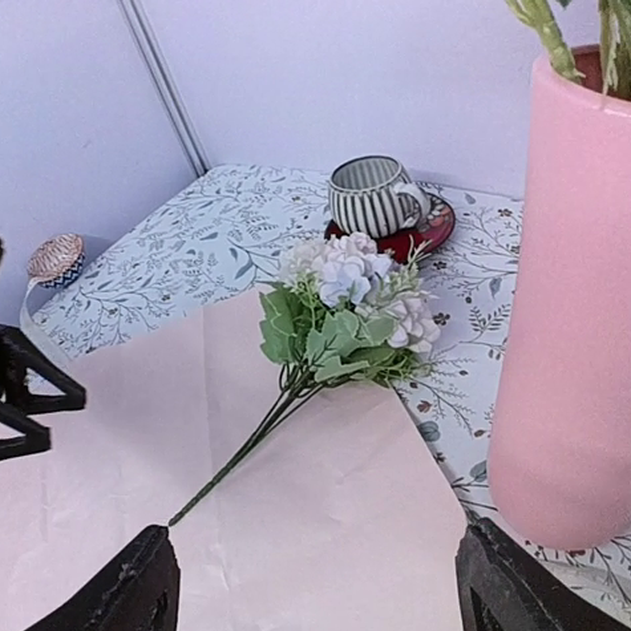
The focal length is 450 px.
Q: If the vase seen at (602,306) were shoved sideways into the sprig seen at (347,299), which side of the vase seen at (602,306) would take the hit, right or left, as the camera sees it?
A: left
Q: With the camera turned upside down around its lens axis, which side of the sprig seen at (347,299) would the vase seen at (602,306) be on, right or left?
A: left
